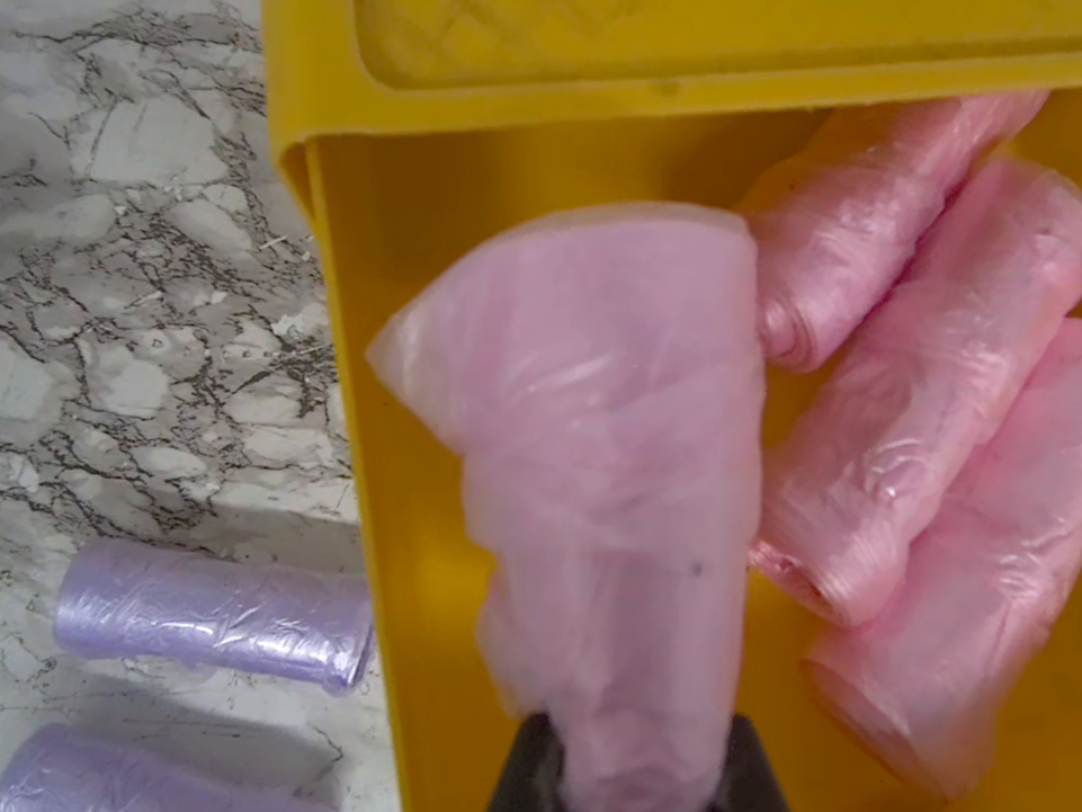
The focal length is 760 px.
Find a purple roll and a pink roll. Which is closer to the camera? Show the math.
Purple roll: at (149, 601), depth ≈ 25.5 cm
Pink roll: at (914, 400), depth ≈ 15.9 cm
Depths: 15.9 < 25.5
Closer: pink roll
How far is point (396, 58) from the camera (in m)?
0.111
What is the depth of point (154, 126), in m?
0.323
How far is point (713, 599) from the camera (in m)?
0.075
